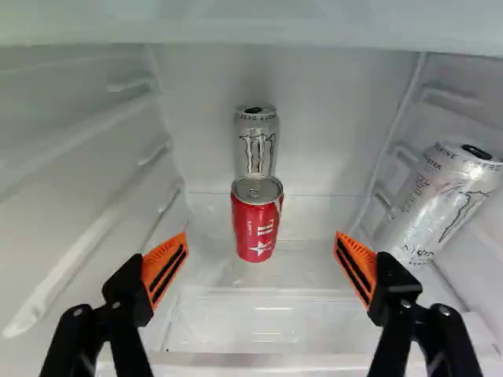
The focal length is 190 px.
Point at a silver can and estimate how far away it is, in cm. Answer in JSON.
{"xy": [255, 122], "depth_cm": 23.2}
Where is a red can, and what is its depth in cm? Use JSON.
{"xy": [257, 195], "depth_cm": 18.4}
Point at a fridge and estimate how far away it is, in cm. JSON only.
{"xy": [121, 92], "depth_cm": 20.5}
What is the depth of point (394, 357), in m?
0.079
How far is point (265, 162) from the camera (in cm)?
26.4
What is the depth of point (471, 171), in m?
0.148
